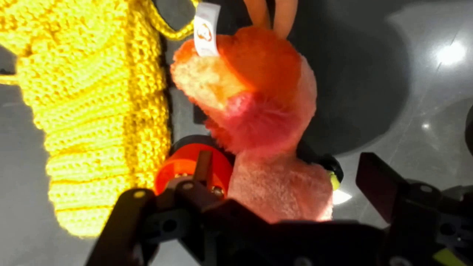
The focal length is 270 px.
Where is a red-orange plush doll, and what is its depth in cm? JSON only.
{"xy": [250, 86], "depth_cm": 17.1}
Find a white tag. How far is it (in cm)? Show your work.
Location: (207, 10)
Edge pixels: (194, 29), (216, 29)
Apparent size = 216 - 194 = 22 px
Real size ~ 1.4 cm
Depth = focal length * real size / apparent size = 270 * 1.4 / 22 = 17.2 cm
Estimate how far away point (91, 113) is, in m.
0.222
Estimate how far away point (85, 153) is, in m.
0.223
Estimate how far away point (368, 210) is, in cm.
24.2
